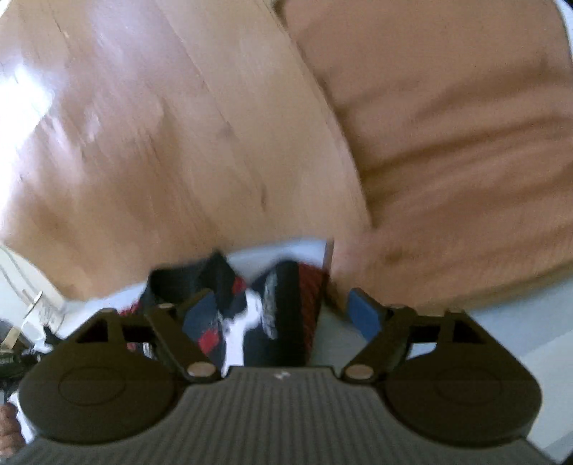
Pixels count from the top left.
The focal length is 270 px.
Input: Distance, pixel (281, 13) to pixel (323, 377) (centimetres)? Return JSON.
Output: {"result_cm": 21.7}
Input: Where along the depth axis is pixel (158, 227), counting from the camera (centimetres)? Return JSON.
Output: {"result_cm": 32.3}
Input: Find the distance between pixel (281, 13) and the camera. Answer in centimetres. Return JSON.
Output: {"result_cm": 14.3}
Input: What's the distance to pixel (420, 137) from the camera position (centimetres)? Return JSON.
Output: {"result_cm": 18.2}
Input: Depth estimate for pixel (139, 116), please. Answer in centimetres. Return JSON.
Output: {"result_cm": 22.3}
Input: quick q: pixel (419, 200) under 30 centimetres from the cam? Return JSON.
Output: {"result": true}
